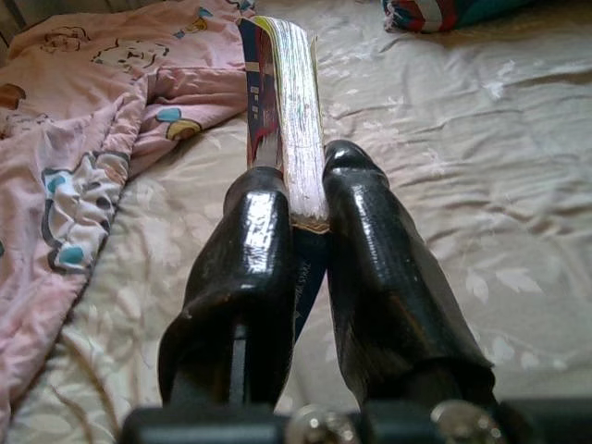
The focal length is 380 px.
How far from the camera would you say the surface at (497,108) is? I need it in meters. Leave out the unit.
0.601
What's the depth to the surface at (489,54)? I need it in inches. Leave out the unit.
29.1
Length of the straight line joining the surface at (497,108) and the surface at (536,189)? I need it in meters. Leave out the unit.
0.204
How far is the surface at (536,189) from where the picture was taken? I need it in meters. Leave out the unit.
0.459
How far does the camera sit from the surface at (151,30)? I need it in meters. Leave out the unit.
0.986
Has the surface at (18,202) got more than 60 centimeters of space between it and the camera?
No
